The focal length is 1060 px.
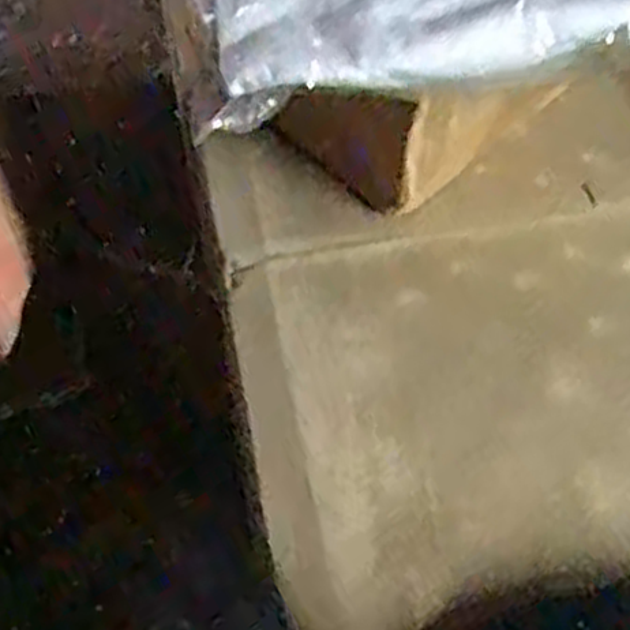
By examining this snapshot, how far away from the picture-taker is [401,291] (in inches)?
16.13

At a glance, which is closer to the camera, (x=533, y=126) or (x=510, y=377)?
(x=510, y=377)

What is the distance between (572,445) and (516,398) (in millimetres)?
25

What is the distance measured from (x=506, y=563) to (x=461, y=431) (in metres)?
0.048

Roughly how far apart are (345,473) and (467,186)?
0.133 m

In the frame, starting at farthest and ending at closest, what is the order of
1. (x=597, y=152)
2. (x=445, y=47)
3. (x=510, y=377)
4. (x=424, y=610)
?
(x=597, y=152)
(x=510, y=377)
(x=424, y=610)
(x=445, y=47)

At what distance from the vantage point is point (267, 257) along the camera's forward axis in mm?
412

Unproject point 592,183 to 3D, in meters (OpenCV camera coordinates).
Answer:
(0.116, -0.054, 0.434)

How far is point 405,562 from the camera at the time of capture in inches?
13.97

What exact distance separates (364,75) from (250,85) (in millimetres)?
32

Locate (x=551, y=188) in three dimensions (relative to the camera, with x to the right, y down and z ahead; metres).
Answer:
(0.098, -0.052, 0.432)

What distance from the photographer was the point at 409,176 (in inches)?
15.67

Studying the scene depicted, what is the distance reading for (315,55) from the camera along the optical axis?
29.5 centimetres

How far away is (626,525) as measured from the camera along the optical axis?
0.367 m

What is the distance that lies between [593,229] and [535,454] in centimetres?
10.1

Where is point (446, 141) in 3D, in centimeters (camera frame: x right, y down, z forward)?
(4.8, -6.3, 38.2)

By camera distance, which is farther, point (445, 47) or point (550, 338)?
point (550, 338)

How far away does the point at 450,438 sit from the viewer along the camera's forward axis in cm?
38.0

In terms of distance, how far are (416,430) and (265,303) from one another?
0.074 m

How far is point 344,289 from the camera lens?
408 mm

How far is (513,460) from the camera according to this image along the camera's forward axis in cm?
37.6

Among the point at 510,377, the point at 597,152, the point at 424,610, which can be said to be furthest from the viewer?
the point at 597,152
